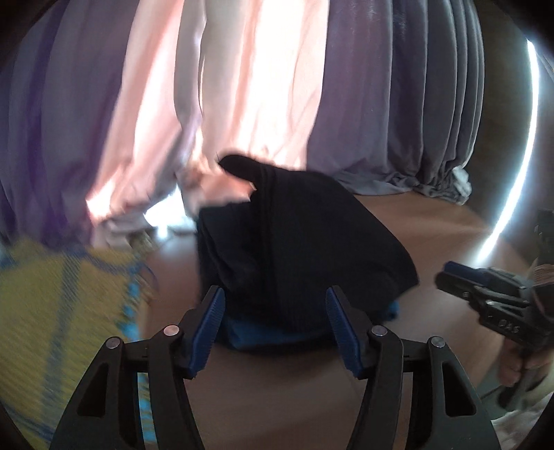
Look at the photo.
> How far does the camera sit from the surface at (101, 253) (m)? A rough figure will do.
0.34 m
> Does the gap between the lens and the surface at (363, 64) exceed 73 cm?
no
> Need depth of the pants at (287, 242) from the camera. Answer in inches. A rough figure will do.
7 in
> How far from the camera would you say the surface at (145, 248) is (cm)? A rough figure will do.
41 cm
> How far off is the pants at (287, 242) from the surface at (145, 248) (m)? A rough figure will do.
0.38 m
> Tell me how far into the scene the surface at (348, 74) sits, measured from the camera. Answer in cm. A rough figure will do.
37 cm
